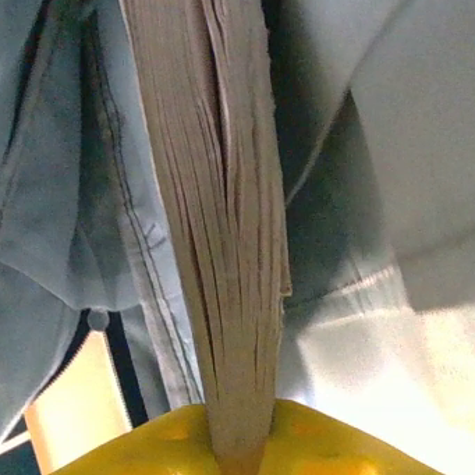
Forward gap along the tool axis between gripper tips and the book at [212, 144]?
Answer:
Approx. 10 millimeters
